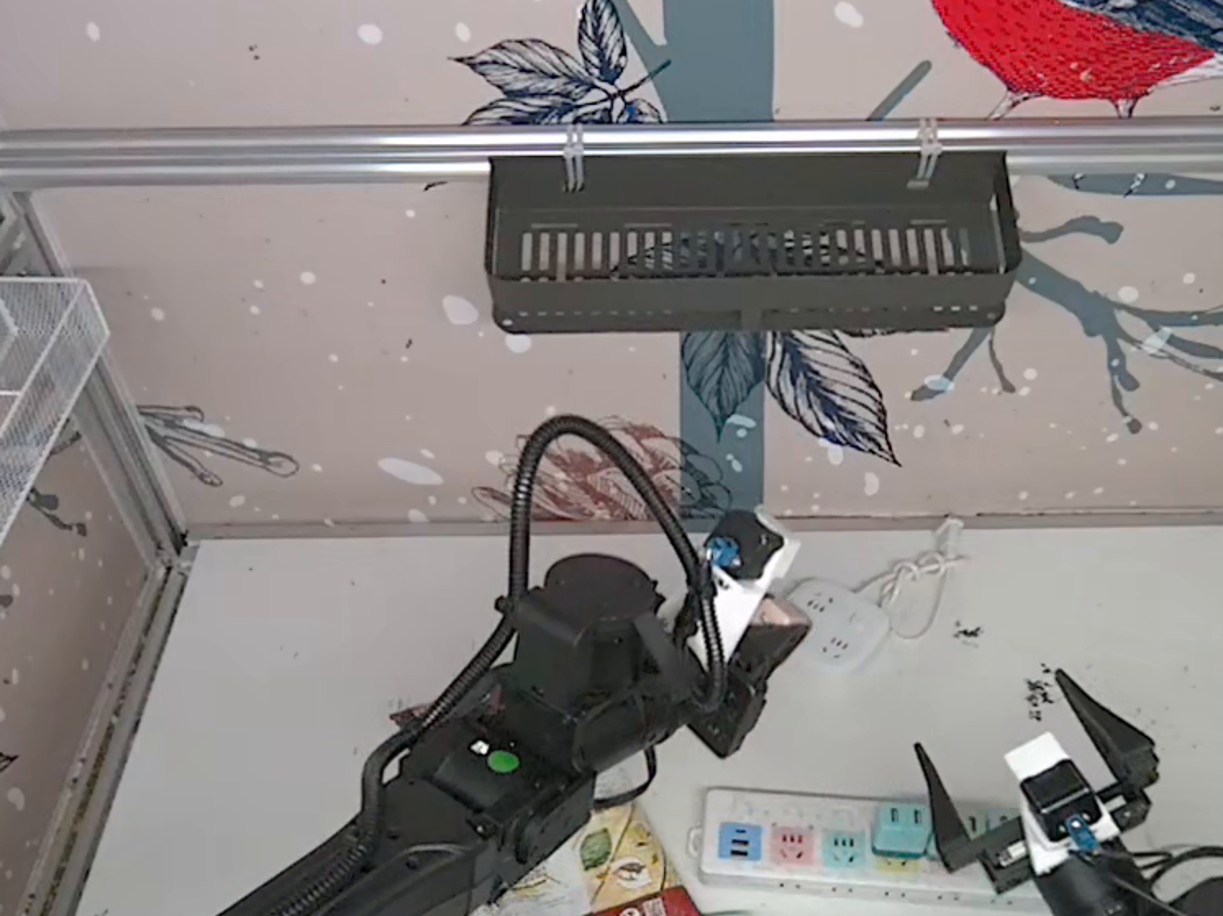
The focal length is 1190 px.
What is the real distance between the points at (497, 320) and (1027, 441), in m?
0.570
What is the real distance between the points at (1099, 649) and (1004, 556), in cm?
13.0
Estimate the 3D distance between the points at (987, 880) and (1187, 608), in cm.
58.7
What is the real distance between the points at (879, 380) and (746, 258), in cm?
18.6
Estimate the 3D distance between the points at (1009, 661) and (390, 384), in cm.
64.4
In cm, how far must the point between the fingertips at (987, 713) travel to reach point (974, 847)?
9.8
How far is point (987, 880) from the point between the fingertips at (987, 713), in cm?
11.0
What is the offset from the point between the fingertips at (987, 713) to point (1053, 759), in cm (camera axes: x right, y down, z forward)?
0.3, 1.6, -12.2
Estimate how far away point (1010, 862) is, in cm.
69.4
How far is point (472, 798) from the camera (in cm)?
58.3
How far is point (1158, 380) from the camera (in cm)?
115.3
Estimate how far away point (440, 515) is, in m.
1.271
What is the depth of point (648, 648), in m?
0.606
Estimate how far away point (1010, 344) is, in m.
1.122
